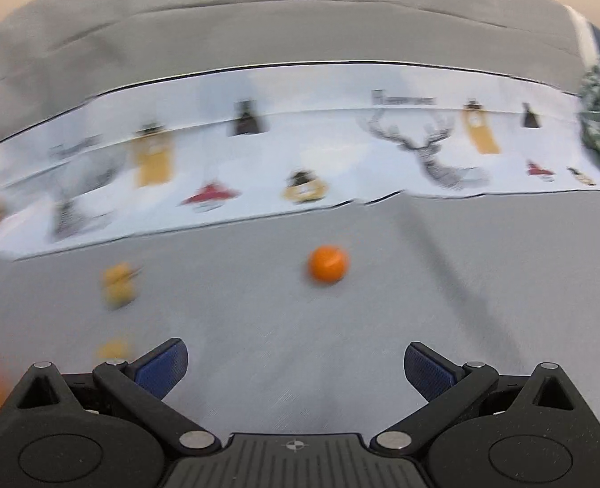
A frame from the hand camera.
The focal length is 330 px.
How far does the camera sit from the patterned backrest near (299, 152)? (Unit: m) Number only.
0.539

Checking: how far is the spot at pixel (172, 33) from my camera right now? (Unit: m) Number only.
0.446

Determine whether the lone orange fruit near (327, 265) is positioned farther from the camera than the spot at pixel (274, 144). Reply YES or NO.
NO.

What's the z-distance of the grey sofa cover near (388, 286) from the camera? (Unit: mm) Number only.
325

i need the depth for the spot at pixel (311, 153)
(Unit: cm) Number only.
54.0

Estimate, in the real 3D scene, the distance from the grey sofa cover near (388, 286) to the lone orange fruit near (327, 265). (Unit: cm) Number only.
6.5

